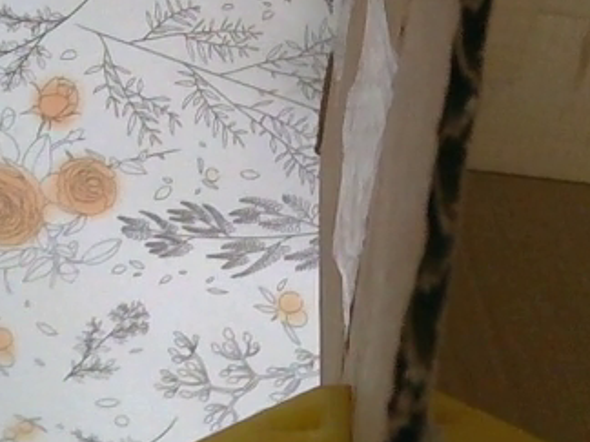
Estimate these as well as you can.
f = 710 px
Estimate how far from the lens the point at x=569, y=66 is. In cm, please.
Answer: Around 27.6 cm
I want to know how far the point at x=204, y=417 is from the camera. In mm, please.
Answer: Around 350 mm
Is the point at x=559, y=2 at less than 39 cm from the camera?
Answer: Yes
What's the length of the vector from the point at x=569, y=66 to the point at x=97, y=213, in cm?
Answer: Around 21.3 cm
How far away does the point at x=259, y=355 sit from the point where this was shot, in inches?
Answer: Around 13.3 in
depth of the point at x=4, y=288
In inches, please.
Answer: Around 13.4 in
